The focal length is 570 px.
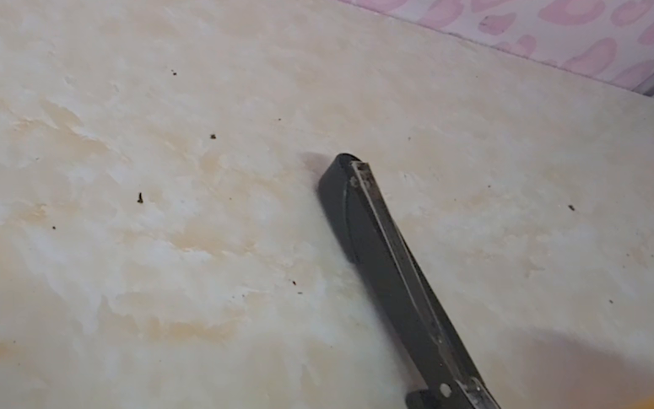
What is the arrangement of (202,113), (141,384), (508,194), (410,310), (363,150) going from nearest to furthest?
(141,384), (410,310), (202,113), (363,150), (508,194)

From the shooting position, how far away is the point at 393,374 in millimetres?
351

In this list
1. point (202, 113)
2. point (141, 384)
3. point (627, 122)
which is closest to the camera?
point (141, 384)

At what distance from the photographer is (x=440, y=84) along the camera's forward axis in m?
0.595

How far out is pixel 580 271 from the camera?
0.524 metres

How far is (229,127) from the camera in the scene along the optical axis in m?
0.392

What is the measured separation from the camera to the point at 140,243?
0.966 ft

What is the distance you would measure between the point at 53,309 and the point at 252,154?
18.1 centimetres

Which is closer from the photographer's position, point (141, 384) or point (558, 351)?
point (141, 384)

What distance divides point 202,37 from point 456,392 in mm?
278

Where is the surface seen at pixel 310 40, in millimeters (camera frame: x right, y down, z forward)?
(-17, -134, 519)

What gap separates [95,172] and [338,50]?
29.1 centimetres

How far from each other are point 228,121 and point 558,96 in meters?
0.435

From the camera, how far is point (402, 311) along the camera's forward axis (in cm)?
35.6

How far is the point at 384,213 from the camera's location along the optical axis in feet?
1.246

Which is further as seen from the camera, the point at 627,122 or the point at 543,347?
the point at 627,122

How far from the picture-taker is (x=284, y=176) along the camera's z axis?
39.5 centimetres

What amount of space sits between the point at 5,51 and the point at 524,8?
1.932 feet

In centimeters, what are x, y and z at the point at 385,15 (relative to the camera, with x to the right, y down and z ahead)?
(5.1, -18.0, 62.7)

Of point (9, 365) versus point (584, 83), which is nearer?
point (9, 365)

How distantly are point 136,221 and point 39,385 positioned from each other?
104 mm

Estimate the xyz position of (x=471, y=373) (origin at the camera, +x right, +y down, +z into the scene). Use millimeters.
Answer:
(66, 81, 343)

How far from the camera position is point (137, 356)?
25.9cm
